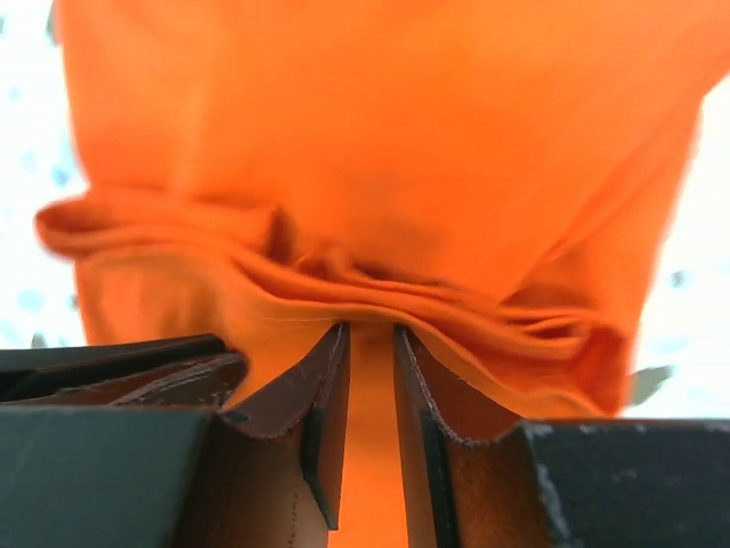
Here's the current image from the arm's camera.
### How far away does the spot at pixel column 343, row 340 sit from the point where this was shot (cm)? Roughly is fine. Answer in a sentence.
From where the picture was taken, the spot at pixel column 343, row 340 is about 13cm away.

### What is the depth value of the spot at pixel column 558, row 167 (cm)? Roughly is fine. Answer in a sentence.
The spot at pixel column 558, row 167 appears at a camera distance of 13cm.

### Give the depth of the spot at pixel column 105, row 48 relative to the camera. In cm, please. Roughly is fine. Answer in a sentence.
In camera coordinates, the spot at pixel column 105, row 48 has a depth of 16cm.

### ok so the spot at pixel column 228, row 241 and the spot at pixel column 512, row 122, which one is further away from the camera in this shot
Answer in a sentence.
Of the spot at pixel column 228, row 241 and the spot at pixel column 512, row 122, the one sitting further away is the spot at pixel column 228, row 241.

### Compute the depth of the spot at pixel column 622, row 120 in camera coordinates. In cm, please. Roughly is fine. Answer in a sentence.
In this image, the depth of the spot at pixel column 622, row 120 is roughly 12cm.

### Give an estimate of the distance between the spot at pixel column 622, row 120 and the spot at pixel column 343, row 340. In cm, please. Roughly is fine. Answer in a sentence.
The real-world distance between the spot at pixel column 622, row 120 and the spot at pixel column 343, row 340 is approximately 10cm.

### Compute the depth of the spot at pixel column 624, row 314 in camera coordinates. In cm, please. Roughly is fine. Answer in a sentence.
The spot at pixel column 624, row 314 is at a depth of 14cm.

